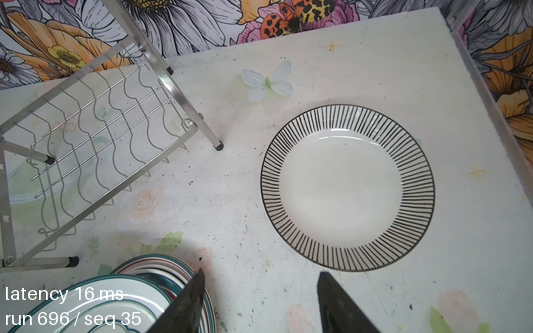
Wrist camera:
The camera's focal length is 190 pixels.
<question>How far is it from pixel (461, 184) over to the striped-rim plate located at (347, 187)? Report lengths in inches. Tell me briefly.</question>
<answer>Close to 6.2 inches.</answer>
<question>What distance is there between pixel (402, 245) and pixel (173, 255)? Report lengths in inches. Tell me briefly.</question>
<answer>Roughly 12.2 inches.</answer>
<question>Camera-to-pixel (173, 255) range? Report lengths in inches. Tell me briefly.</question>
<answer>About 11.6 inches.</answer>
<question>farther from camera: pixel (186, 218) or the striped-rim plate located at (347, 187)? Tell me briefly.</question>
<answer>Pixel (186, 218), it's more distant.</answer>
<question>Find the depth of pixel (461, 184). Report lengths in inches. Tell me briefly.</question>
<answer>Its depth is about 10.2 inches.</answer>
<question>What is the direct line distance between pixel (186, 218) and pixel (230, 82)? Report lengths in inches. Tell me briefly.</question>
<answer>I'd say 10.5 inches.</answer>
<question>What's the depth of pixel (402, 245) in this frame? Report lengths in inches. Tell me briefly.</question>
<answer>Looks like 8.1 inches.</answer>
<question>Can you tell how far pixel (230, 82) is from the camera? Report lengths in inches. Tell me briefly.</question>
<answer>Its depth is about 15.2 inches.</answer>
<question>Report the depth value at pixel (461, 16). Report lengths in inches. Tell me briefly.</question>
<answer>Its depth is about 14.4 inches.</answer>
